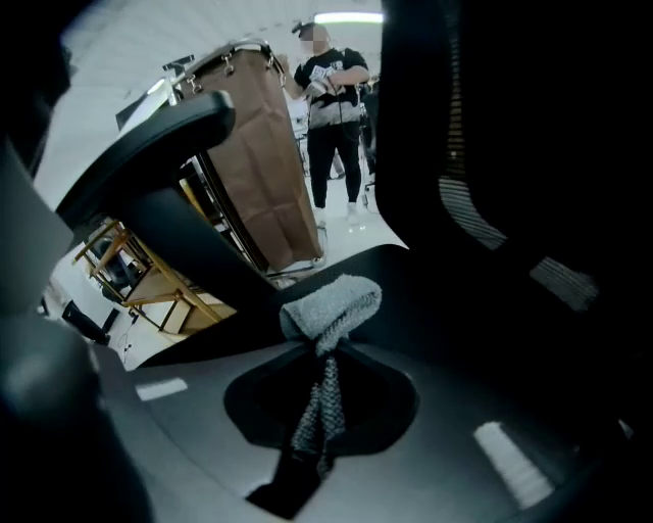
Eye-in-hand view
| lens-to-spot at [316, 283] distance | 15.7 cm |
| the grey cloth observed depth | 10.1 cm |
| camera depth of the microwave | Not in frame |
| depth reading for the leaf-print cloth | Not in the image |
